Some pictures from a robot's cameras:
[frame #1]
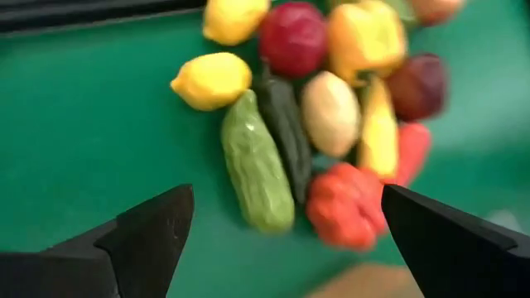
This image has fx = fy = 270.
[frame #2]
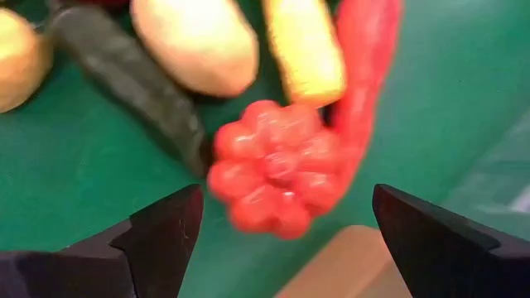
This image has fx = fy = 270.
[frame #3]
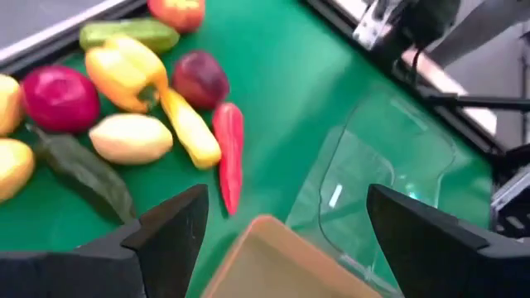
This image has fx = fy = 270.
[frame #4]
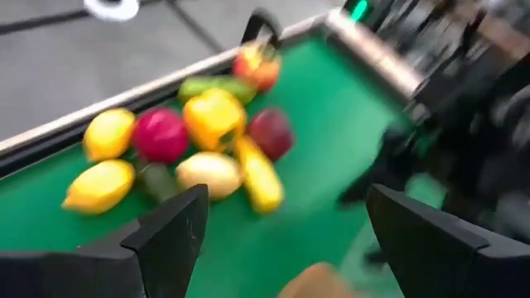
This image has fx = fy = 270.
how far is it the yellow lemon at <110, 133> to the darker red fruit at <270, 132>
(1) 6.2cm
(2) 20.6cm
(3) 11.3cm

2

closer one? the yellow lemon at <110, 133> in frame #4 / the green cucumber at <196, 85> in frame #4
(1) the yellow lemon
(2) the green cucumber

1

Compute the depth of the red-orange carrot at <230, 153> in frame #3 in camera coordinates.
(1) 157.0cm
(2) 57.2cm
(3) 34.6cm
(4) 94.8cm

3

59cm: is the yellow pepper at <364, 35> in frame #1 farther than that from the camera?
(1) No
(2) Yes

1

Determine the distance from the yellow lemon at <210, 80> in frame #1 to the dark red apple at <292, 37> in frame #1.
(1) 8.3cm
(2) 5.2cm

1

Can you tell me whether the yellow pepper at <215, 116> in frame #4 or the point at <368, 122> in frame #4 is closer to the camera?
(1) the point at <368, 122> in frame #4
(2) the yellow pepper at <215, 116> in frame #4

2

